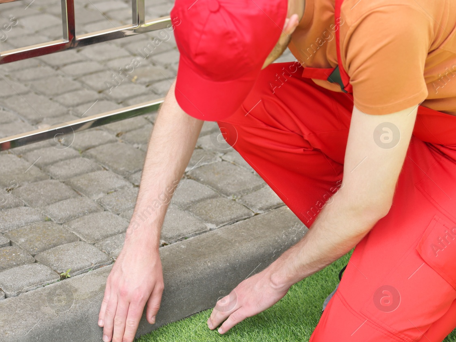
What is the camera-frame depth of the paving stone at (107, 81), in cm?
400.4
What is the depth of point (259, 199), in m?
2.889
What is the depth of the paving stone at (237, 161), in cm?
325.9
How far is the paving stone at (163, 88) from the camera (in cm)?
394.3
